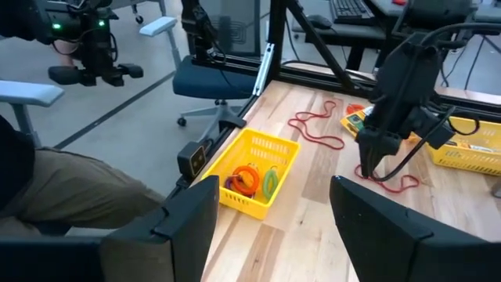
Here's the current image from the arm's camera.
tool tip to the yellow basket at pixel (263, 150) along axis ... 14 inches.
